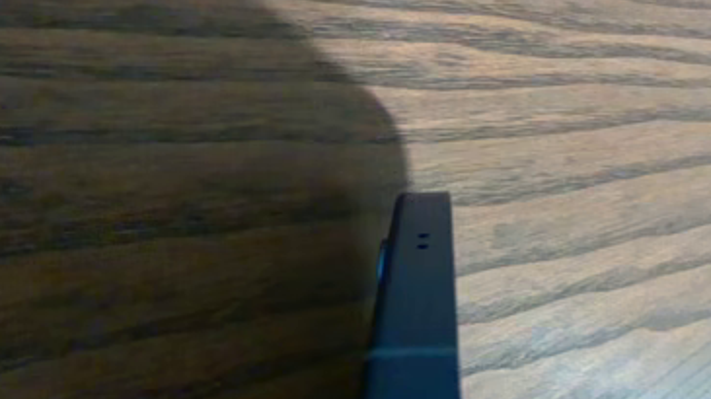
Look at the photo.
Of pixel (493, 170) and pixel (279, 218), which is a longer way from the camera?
pixel (493, 170)

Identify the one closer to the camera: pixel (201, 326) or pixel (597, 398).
pixel (201, 326)

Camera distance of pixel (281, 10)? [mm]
80

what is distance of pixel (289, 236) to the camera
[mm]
87

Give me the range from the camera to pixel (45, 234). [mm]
69

